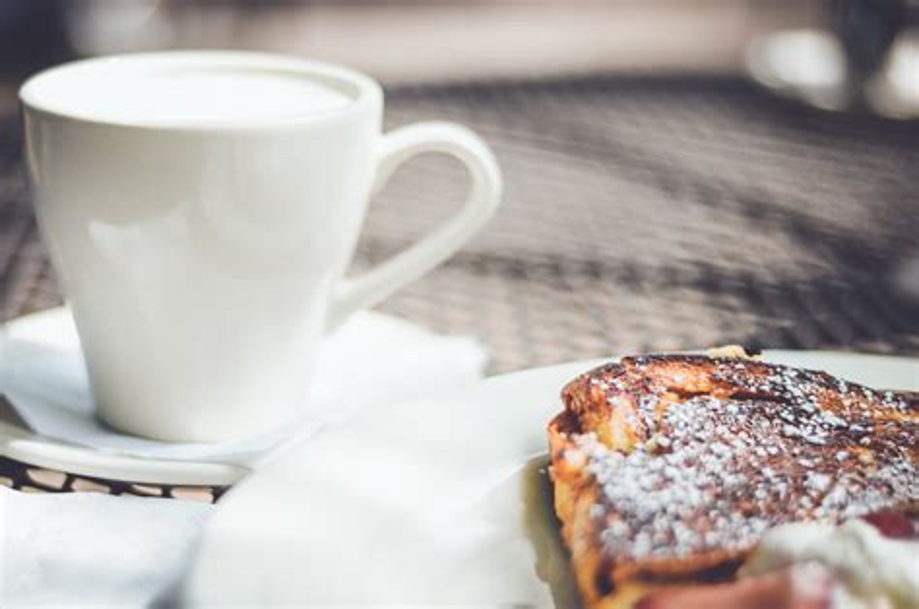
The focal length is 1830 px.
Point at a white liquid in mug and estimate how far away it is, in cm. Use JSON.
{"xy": [196, 96], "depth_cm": 45.2}
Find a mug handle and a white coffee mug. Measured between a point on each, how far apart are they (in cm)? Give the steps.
Mug handle: pixel (444, 233), depth ≈ 46.4 cm
White coffee mug: pixel (221, 224), depth ≈ 41.2 cm
Difference across the image ≈ 5.0 cm
Depth difference = 46.4 - 41.2 = 5.2 cm
Straight-line distance = √(difference across the image² + depth difference²) = √(5.0² + 5.2²) = 7.2 cm
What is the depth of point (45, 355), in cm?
45.5
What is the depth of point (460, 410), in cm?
37.4
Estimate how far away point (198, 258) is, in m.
0.414
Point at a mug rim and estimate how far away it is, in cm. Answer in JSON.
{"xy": [206, 59], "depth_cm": 47.3}
